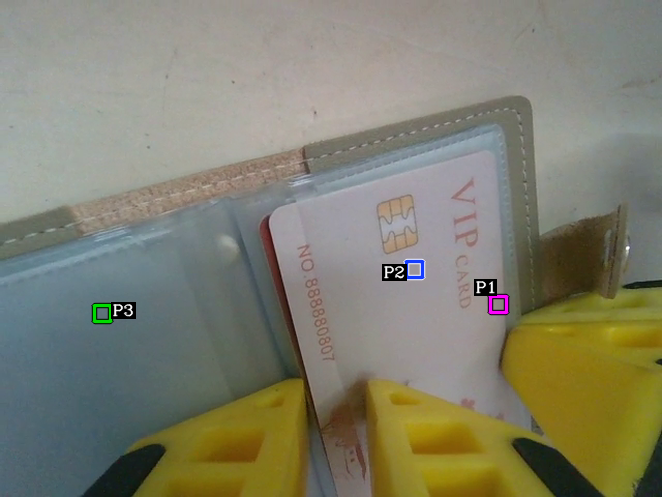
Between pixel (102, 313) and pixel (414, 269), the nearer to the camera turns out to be pixel (102, 313).
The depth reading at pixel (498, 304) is 10.9 centimetres.
